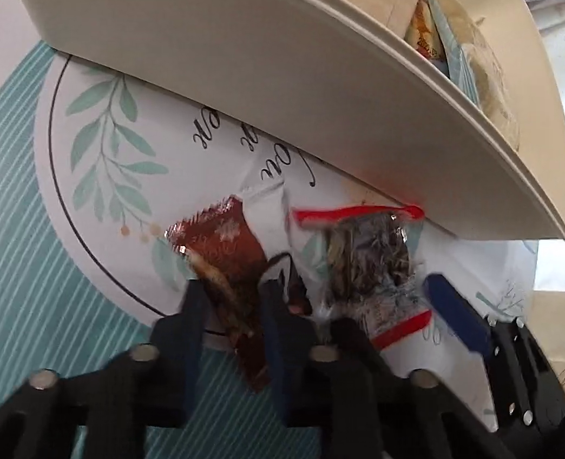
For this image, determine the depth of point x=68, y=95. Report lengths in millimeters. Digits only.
110
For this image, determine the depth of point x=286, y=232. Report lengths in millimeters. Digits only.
151
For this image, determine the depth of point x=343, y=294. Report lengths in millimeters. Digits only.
158
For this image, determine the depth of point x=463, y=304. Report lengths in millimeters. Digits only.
164
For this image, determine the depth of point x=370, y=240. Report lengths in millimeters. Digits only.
156
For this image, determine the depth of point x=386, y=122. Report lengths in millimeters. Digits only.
107
